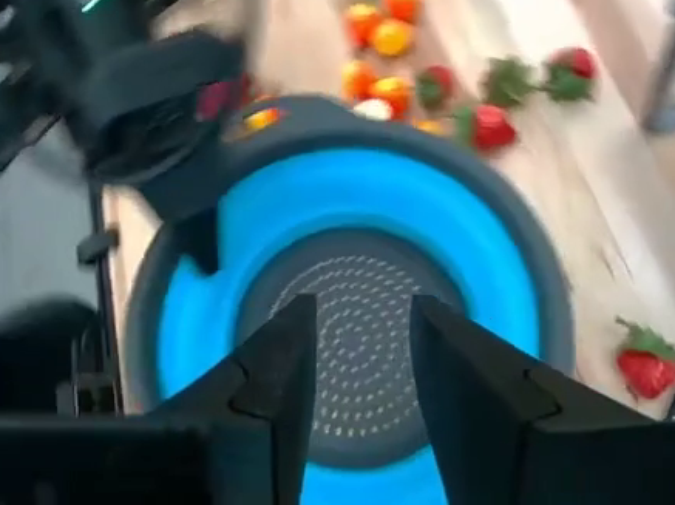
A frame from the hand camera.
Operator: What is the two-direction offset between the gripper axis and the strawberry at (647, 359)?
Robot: Right by 7.1 in, then down by 4.6 in
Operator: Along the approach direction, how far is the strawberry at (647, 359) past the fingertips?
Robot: 5.9 in
